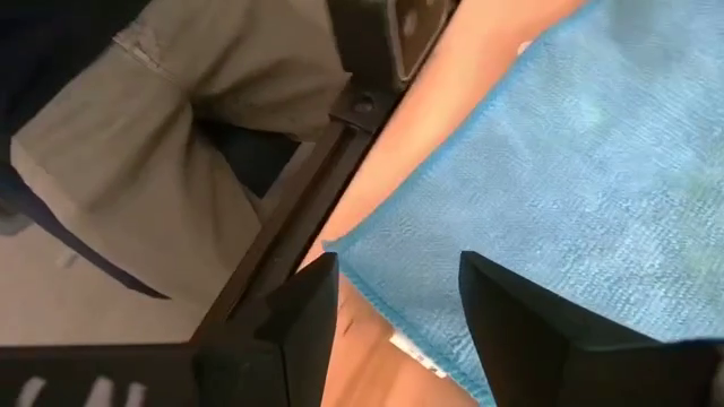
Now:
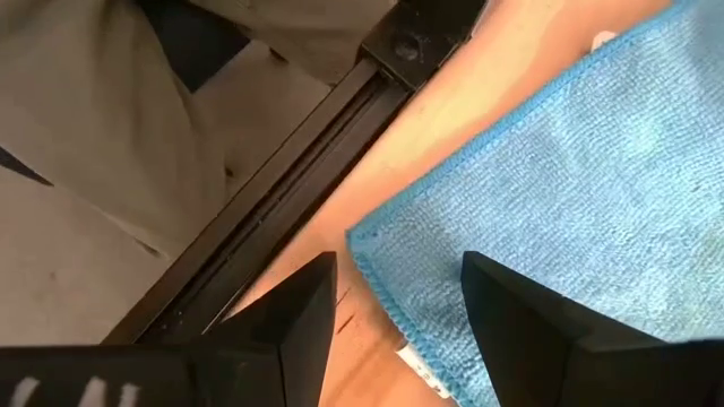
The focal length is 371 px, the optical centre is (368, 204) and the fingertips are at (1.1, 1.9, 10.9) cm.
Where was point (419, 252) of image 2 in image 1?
[397, 254]
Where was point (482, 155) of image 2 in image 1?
[439, 166]
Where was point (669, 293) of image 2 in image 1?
[661, 245]
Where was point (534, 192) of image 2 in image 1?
[493, 184]
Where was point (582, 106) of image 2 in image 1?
[521, 104]
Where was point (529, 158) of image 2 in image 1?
[483, 158]
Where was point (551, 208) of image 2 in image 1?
[512, 194]
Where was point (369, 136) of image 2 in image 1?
[346, 175]
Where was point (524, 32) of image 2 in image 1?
[460, 62]
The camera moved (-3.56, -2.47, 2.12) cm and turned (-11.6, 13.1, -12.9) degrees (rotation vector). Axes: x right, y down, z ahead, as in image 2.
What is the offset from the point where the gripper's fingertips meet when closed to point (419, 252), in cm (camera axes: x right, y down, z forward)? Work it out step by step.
In image 1: (397, 254)
Lens distortion: small
Corrected for the turn = (397, 254) rotated by (11.6, -13.1, 12.9) degrees = (309, 175)
Parallax in x = 309 - 419 = -110 px
Pixels from centre = 309 - 368 = -59 px
Depth = (focal length * move right - pixels from centre * move ahead) / parallax = (371 * (-3.56) - (-59) * 2.12) / (-110) = (-1320.76 - (-125.08)) / (-110) = -1195.68 / (-110) = 10.9 cm
Right of the camera = (x - centre x) * depth / focal length = (419 - 368) * 10.9 / 371 = 1.5 cm
Down from the camera = (y - centre y) * depth / focal length = (252 - 204) * 10.9 / 371 = 1.4 cm
Offset = (right, down, depth) - fingertips = (1.5, 1.4, 10.9) - (1.1, 1.9, 10.9) = (0.4, -0.5, 0.0) cm
Between the fingers? yes
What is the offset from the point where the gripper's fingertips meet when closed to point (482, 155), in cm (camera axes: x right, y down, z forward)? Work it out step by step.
In image 1: (439, 166)
Lens distortion: small
Corrected for the turn = (439, 166) rotated by (11.6, -13.1, 12.9) degrees = (370, 97)
Parallax in x = 370 - 482 = -112 px
Pixels from centre = 370 - 368 = 2 px
Depth = (focal length * move right - pixels from centre * move ahead) / parallax = (371 * (-3.56) - 2 * 2.12) / (-112) = (-1320.76 - 4.24) / (-112) = -1325 / (-112) = 11.8 cm
Right of the camera = (x - centre x) * depth / focal length = (482 - 368) * 11.8 / 371 = 3.6 cm
Down from the camera = (y - centre y) * depth / focal length = (155 - 204) * 11.8 / 371 = -1.6 cm
Offset = (right, down, depth) - fingertips = (3.6, -1.6, 11.8) - (1.1, 1.9, 10.9) = (2.5, -3.5, 0.9) cm
Between the fingers? no
